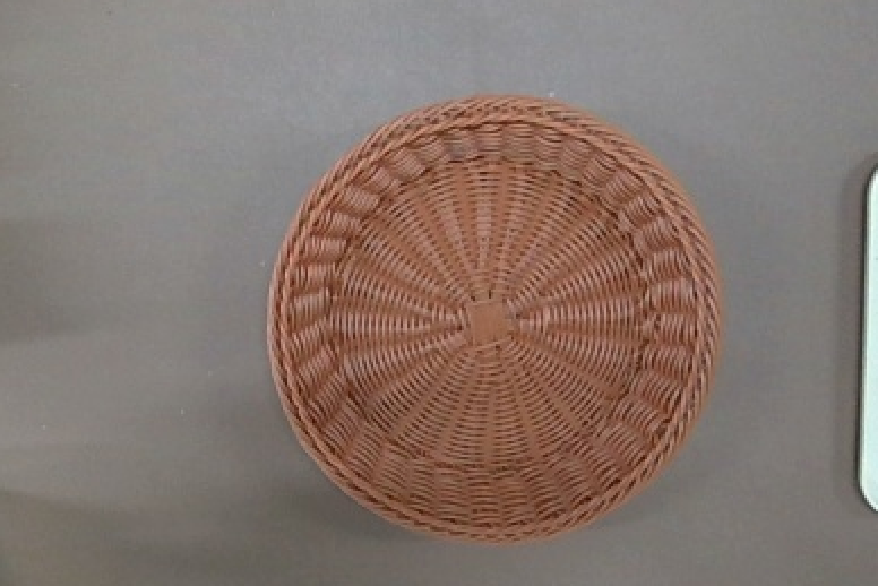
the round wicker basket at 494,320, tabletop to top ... 6 cm.
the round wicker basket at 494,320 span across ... 29 cm.
